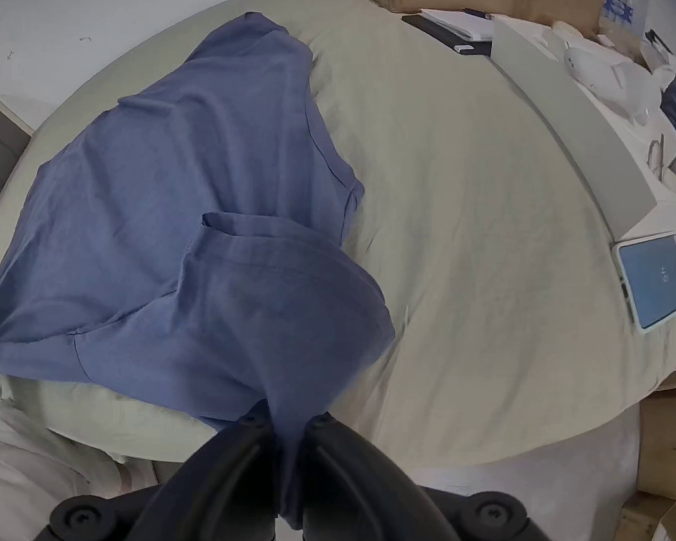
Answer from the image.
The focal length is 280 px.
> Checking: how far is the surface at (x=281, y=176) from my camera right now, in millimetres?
213
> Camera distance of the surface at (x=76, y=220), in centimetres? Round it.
25
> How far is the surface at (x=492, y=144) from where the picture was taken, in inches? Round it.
9
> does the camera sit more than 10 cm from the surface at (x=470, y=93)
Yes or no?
Yes.
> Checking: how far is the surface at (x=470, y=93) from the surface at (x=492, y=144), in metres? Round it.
0.08
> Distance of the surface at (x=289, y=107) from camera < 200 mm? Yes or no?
No.
